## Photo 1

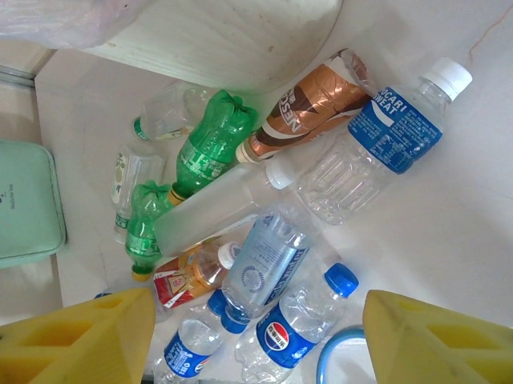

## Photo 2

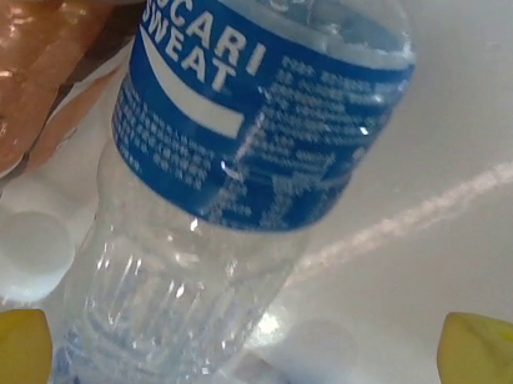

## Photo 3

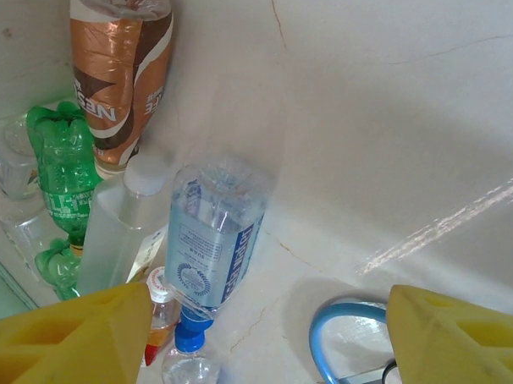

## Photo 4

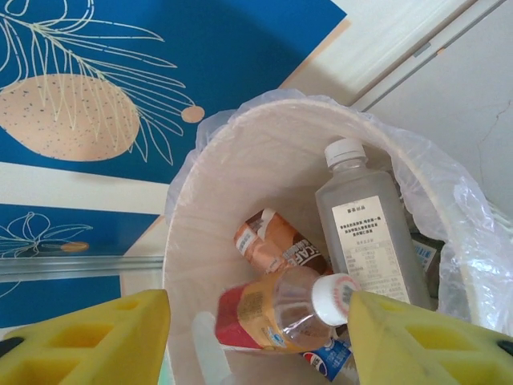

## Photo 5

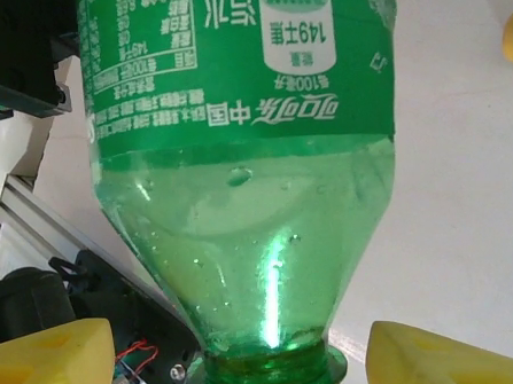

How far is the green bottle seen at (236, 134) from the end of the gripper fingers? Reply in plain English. Around 48 mm to the green bottle seen at (236, 134).
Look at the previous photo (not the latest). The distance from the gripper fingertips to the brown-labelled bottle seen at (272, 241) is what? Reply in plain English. About 210 mm from the brown-labelled bottle seen at (272, 241).
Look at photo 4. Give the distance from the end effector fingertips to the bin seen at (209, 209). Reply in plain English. About 221 mm.
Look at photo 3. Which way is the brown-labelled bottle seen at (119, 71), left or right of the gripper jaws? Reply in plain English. It's left for the brown-labelled bottle seen at (119, 71).
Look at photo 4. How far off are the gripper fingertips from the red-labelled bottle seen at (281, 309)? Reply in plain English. Close to 121 mm.
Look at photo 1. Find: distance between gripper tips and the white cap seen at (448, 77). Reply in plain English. It measures 234 mm.
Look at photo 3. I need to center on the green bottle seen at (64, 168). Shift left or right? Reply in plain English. Left, that's it.
